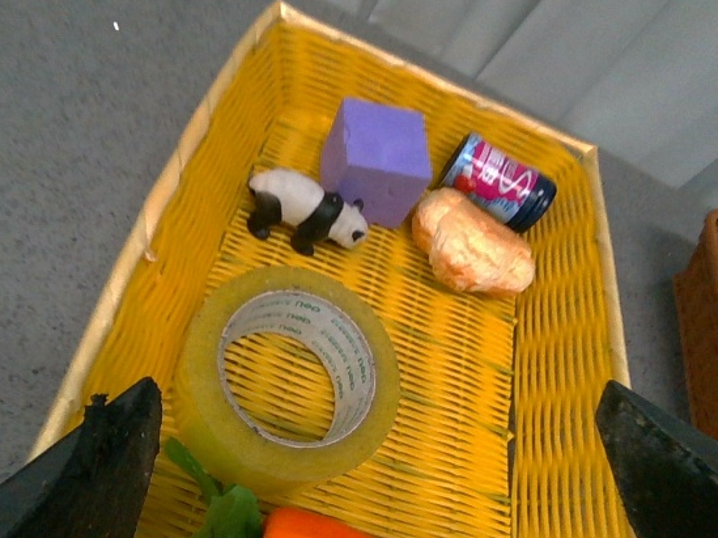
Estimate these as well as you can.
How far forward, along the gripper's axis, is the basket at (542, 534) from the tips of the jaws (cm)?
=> That'd be 10.8 cm.
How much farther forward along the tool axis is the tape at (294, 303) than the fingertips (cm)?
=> 16.1 cm forward.
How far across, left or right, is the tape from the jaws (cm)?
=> 2.6 cm left, more or less.
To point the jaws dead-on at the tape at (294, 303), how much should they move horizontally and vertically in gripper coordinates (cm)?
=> It's 2.6 cm left and 7.1 cm down in the gripper's frame.
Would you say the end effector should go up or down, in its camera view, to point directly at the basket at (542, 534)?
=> Head down to aim at the basket at (542, 534).
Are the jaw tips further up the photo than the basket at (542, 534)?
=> Yes.
